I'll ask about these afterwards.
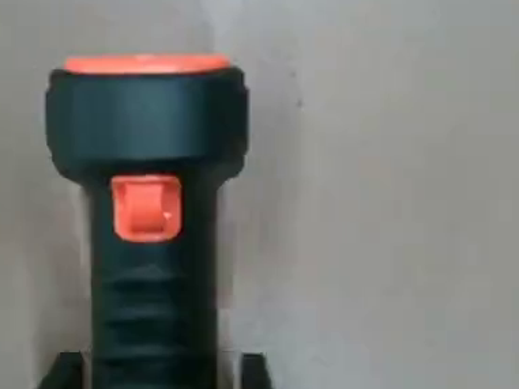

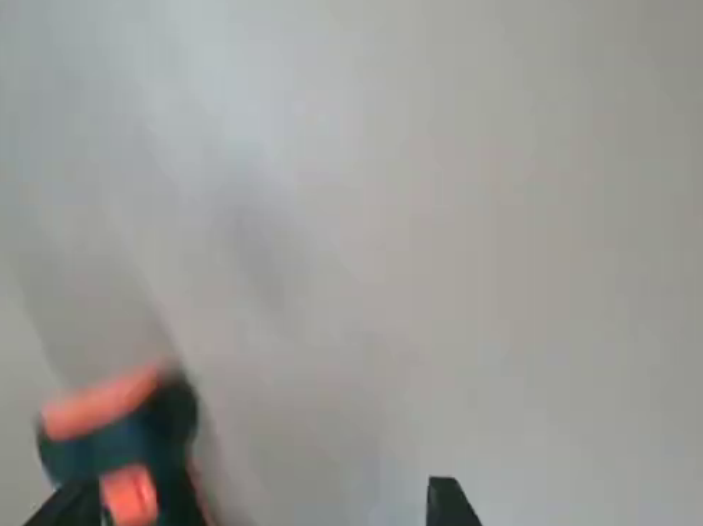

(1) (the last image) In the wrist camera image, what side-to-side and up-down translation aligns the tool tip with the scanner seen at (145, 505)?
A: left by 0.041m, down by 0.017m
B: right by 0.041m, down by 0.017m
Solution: A: left by 0.041m, down by 0.017m
